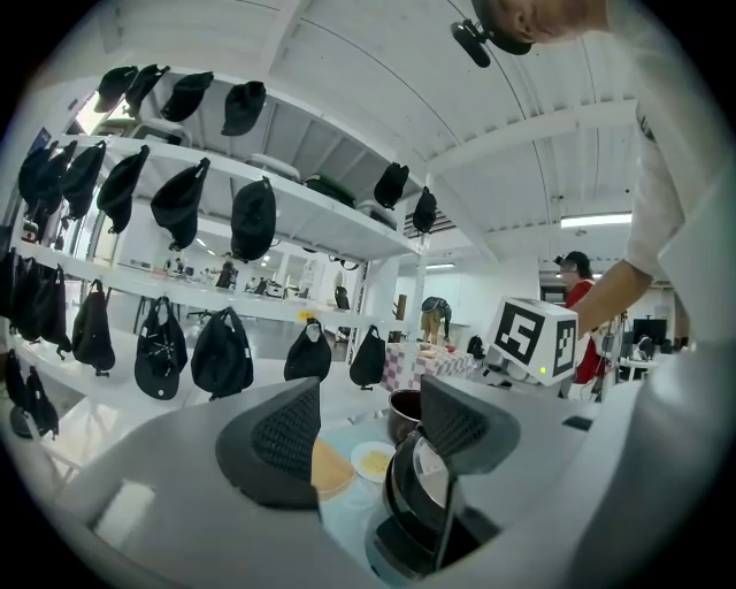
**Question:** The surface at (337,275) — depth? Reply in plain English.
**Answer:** The camera sees the surface at (337,275) at a depth of 402cm.

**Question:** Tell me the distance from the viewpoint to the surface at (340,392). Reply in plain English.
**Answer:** The camera's distance to the surface at (340,392) comes out to 77cm.

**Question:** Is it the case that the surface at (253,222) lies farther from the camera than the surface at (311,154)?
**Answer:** No

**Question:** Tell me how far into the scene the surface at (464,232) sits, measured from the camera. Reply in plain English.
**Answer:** The surface at (464,232) has a depth from the camera of 285cm.

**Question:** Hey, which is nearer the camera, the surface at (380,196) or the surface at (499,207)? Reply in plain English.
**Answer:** Of the surface at (380,196) and the surface at (499,207), nearest the camera position is the surface at (380,196).

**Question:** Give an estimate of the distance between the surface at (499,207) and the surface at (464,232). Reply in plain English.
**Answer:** The 3D distance between the surface at (499,207) and the surface at (464,232) comes to 76cm.

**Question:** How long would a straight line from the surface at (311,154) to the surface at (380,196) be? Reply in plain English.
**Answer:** The distance of the surface at (311,154) from the surface at (380,196) is about 52cm.

